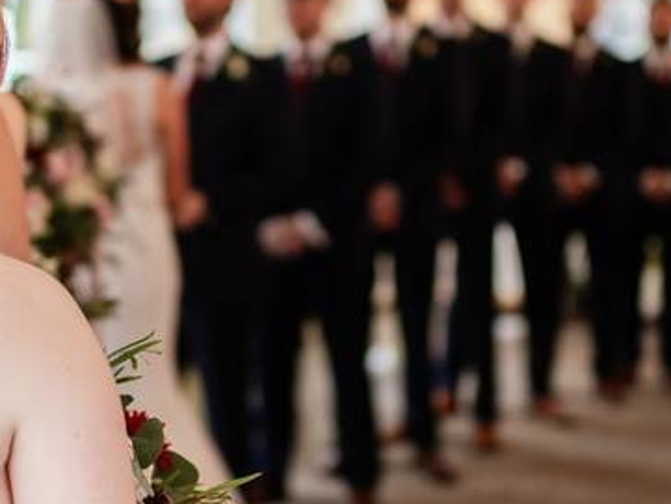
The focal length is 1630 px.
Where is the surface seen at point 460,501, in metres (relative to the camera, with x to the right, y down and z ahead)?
(0.44, 0.89, 5.82)

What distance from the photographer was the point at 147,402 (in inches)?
150

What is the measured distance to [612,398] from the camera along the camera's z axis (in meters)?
7.75

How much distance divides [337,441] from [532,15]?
5841 millimetres

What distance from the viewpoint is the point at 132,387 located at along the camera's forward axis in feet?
12.6

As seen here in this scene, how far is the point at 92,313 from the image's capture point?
376 cm

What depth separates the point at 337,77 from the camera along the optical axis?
594 centimetres

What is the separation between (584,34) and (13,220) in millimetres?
5773

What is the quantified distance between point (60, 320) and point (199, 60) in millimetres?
4095

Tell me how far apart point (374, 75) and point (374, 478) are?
5.29 feet

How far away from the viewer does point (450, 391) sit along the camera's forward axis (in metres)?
7.19

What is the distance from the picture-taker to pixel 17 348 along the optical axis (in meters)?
1.27

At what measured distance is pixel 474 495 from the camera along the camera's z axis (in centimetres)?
590

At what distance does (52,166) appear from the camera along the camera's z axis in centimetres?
390

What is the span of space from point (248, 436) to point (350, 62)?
145 centimetres

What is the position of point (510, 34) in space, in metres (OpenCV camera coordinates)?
(0.75, -0.93, 7.02)

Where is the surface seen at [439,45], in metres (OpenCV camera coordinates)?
(0.42, -0.83, 6.56)
